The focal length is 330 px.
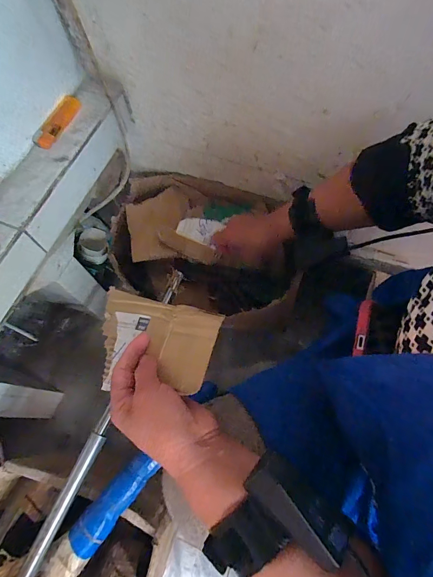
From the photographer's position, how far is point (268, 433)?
0.987 feet

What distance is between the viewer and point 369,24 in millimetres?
320

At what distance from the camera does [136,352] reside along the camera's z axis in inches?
12.65

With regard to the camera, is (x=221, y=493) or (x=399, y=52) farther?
(x=399, y=52)

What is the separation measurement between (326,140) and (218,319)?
0.997 feet

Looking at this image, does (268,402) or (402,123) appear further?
(402,123)

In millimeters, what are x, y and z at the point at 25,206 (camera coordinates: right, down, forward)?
(-243, -104, 419)

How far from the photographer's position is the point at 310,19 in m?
0.335

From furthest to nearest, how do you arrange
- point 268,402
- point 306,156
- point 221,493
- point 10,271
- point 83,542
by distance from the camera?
point 306,156 → point 10,271 → point 83,542 → point 268,402 → point 221,493

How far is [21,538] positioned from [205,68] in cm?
72.8

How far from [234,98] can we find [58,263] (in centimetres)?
40.8

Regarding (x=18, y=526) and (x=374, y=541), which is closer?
(x=374, y=541)

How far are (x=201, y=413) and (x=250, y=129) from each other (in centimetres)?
39.9

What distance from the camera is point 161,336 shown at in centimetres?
33.2

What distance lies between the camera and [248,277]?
0.645 m

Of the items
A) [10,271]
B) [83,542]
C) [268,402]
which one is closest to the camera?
[268,402]

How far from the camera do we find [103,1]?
0.396 m

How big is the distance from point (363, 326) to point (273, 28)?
0.327m

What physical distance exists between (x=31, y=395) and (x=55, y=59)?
57.4cm

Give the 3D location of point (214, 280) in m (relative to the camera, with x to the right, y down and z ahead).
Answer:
(-0.005, -0.015, 0.650)

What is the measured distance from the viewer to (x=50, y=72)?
453 mm

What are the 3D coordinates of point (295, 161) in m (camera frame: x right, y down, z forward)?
(0.120, -0.194, 0.503)

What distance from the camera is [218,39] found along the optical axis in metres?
0.384
